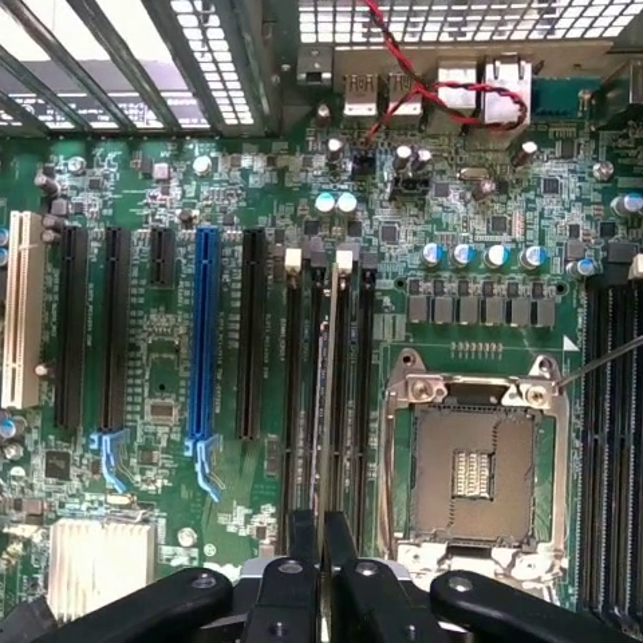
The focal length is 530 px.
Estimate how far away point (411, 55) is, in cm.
19.7
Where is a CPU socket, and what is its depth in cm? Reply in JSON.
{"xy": [470, 469], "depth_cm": 22.1}
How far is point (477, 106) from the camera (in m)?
0.202
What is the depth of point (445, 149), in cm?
22.6
